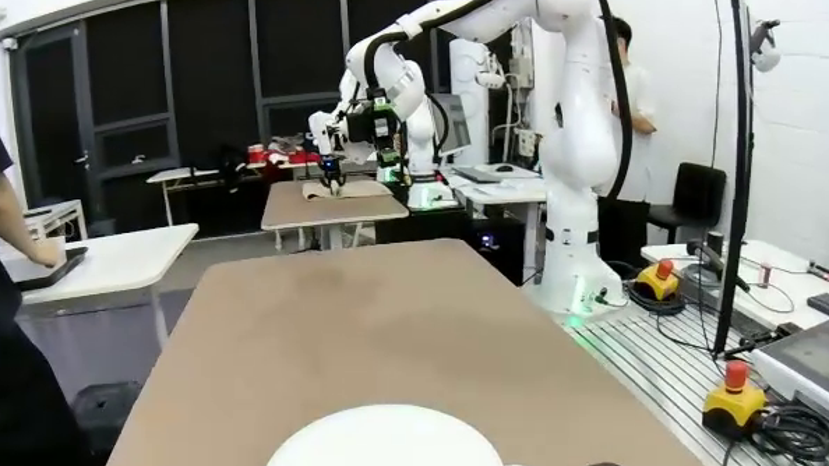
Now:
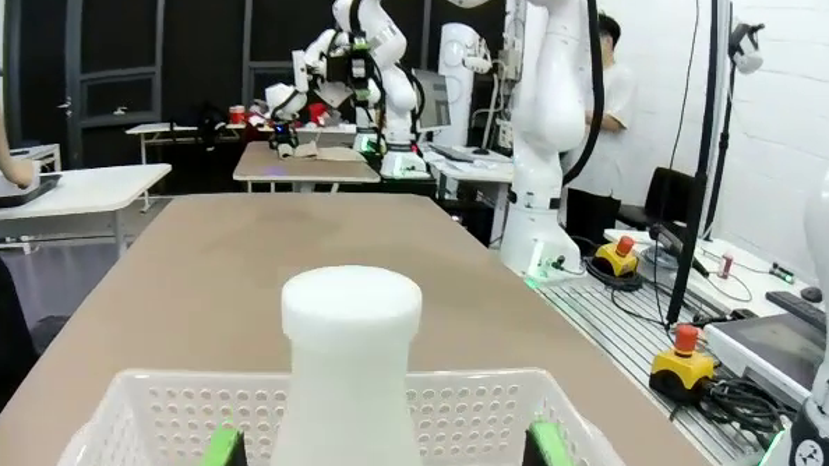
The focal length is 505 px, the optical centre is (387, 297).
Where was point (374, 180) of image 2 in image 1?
[403, 215]
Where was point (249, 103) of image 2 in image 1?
[267, 141]
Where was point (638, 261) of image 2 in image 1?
[679, 281]
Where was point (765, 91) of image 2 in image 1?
[784, 74]
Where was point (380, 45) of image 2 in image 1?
[399, 94]
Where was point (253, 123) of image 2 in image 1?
[273, 161]
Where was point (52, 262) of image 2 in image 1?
[86, 319]
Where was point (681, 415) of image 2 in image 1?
[735, 452]
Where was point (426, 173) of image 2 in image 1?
[453, 201]
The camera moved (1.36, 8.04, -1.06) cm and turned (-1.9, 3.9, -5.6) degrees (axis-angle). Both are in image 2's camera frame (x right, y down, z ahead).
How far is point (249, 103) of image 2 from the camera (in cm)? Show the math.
Match in image 1: (267, 141)
Lens distortion: too large to triangulate
Depth ≈ 447.2 cm
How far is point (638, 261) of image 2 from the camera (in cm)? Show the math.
Match in image 1: (679, 281)
Lens distortion: too large to triangulate
Depth ≈ 116.5 cm
